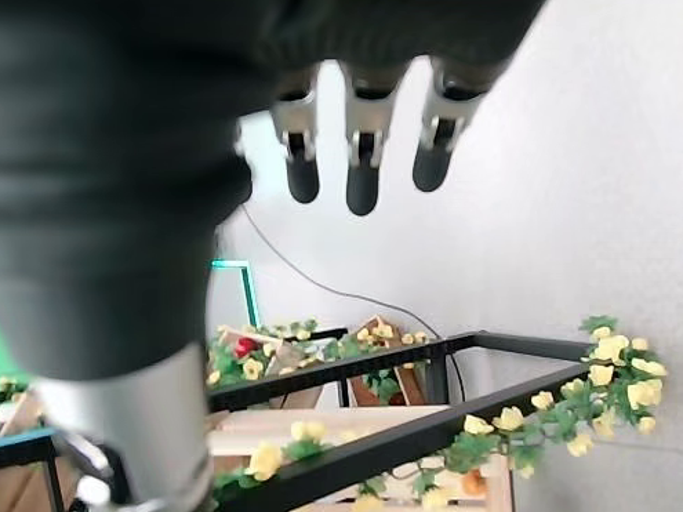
Is the spot at pixel x=371, y=144 nearer to the camera than the spot at pixel x=596, y=221, or the other way round?
the spot at pixel x=371, y=144
How far is the spot at pixel x=111, y=235 located from the spot at pixel x=596, y=221? Roughly is fine.
about 35 inches
What's the distance to the spot at pixel x=32, y=105 from the camera position? Roughly is fine.
about 2 inches
I'd like the distance from the camera to the spot at pixel x=560, y=307. Roughly is fine.
about 34 inches
Find the depth of the spot at pixel x=222, y=353. Roughly is fine.
about 43 inches
If I'm looking through this camera, how far away is the spot at pixel x=447, y=449? Roughly is fine.
about 18 inches
